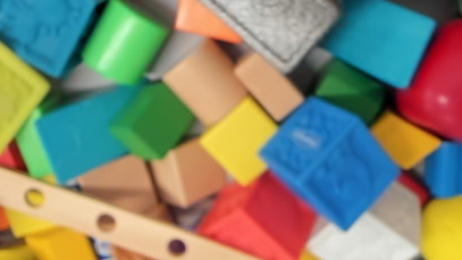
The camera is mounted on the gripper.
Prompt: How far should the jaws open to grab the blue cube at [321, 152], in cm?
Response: approximately 7.4 centimeters

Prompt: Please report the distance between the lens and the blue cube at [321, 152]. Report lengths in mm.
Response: approximately 332 millimeters

